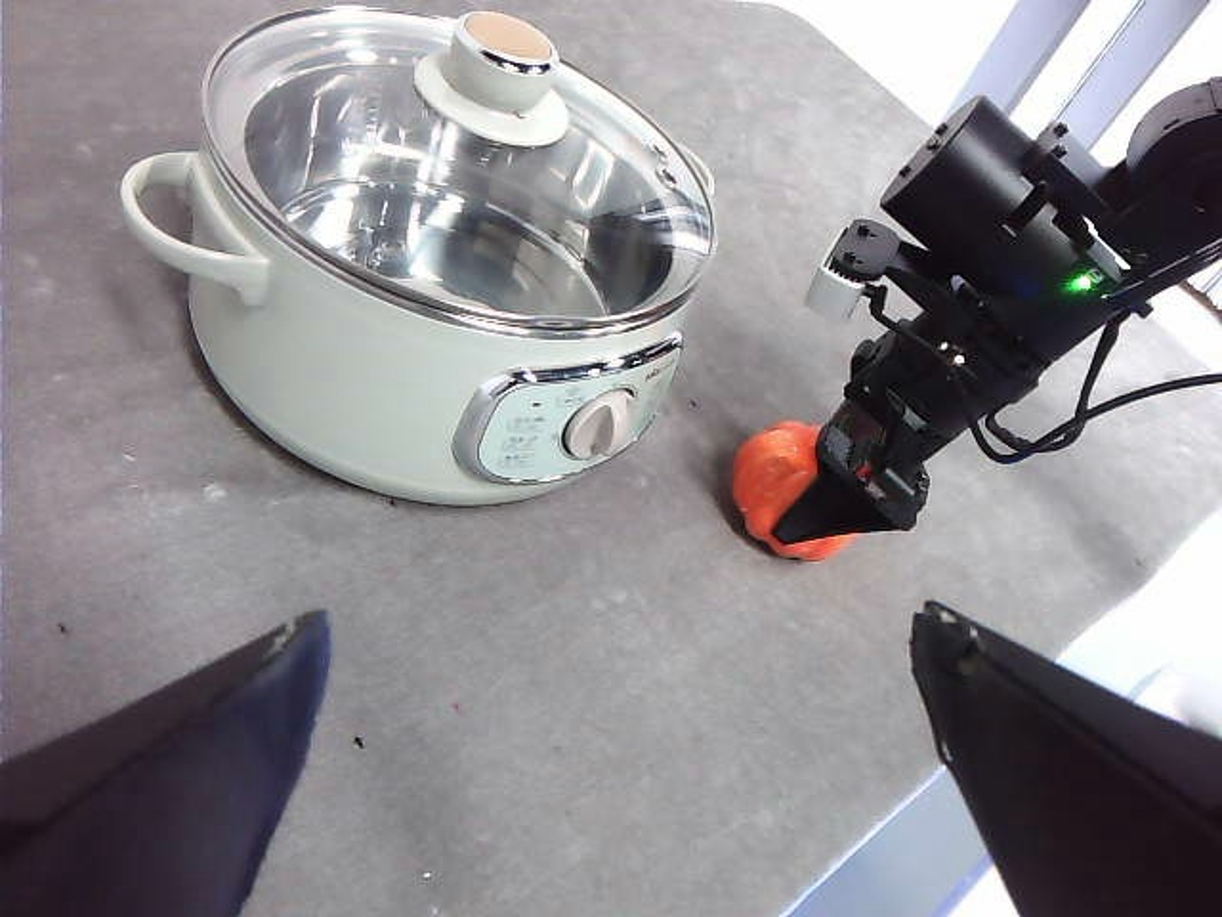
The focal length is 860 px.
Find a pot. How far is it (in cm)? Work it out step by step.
Pixel: (323, 362)
Edges: (202, 83), (650, 419)
Span in the image = √((650 - 202)² + (419 - 83)²) = 560 px
Physical span ≈ 24.4 cm
Depth = focal length · physical span / span in the image = 860 · 24.4 / 560 = 37.5 cm
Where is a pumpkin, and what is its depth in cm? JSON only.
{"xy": [776, 482], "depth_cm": 48.0}
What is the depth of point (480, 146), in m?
0.384
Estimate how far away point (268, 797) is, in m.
0.111
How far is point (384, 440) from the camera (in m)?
0.385
